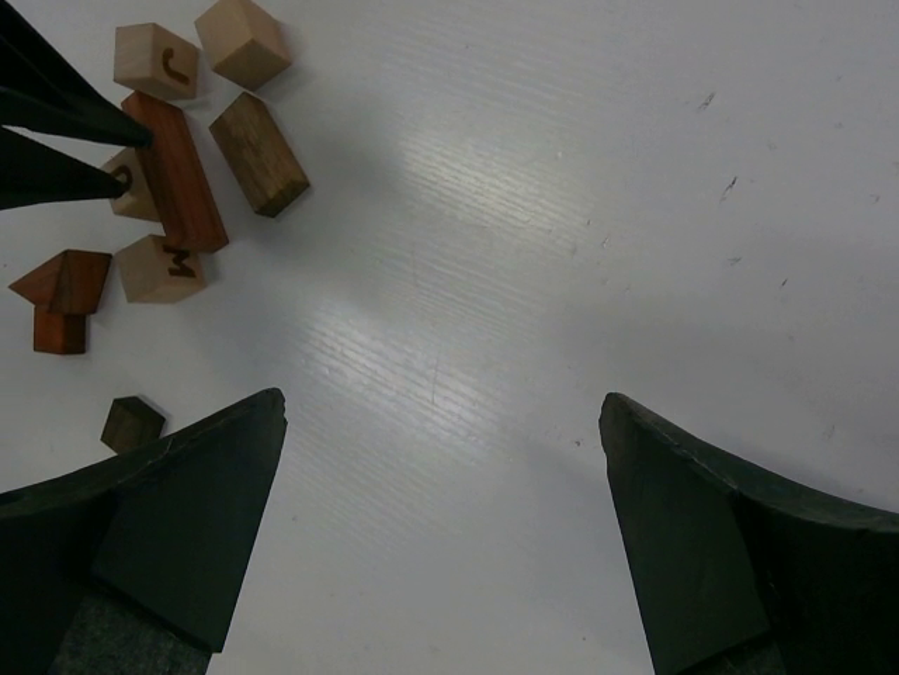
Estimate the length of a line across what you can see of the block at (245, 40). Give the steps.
True size ≈ 4.1 cm
Edge pixels: (208, 57), (278, 25)
Apparent size = √((278 - 208)² + (57 - 25)²) = 77 px
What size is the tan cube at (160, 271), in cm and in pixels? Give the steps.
True size ≈ 3.9 cm
Edge pixels: (150, 235), (170, 302)
Apparent size = √((170 - 150)² + (302 - 235)²) = 70 px
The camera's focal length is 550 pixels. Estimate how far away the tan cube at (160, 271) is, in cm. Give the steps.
Depth = focal length · true size / apparent size = 550 · 3.9 / 70 = 30.6 cm
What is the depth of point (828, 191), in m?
0.20
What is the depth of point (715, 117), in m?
0.22
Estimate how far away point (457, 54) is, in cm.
25.7
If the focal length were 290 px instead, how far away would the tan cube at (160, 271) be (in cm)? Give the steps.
Depth = focal length · true size / apparent size = 290 · 3.9 / 70 = 16.2 cm
